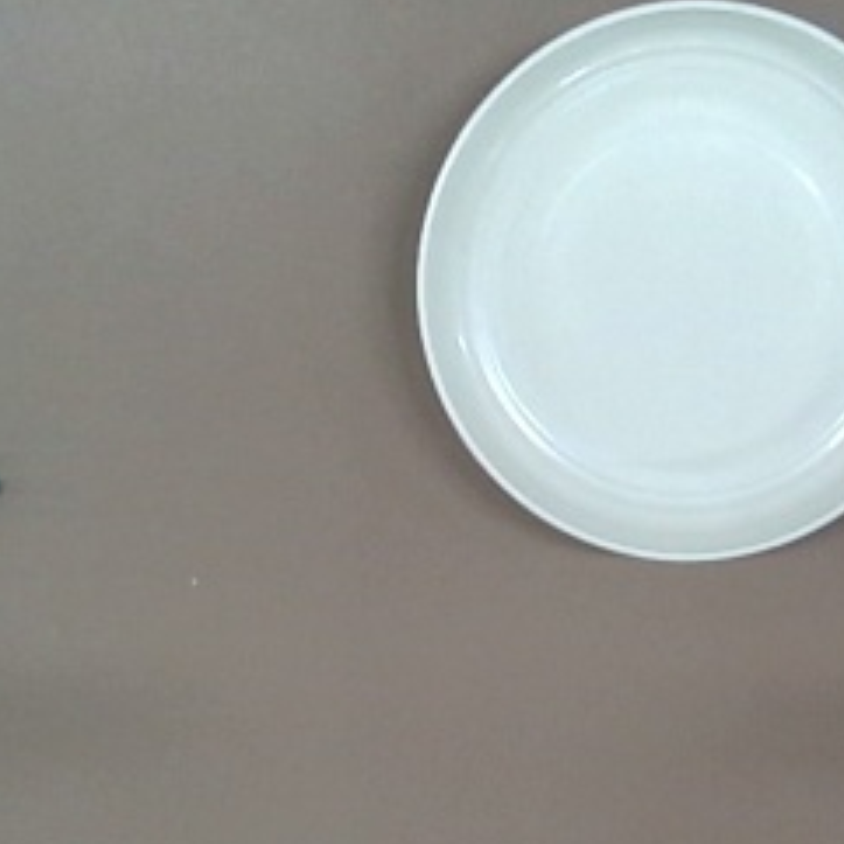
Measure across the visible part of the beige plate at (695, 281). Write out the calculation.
Physical span ≈ 19.9 cm
Opposite edges: (693, 1), (693, 562)
Span in pixels = 562 - 1 = 561 px
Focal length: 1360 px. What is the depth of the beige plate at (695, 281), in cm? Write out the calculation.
Distance from the camera = focal length * physical span / span in pixels = 1360 * 19.9 / 561 = 48.2 cm
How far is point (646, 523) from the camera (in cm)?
52.0
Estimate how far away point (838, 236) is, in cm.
49.7
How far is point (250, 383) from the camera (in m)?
0.52
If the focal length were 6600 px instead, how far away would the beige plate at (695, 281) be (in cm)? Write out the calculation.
Distance from the camera = focal length * physical span / span in pixels = 6600 * 19.9 / 561 = 234.1 cm
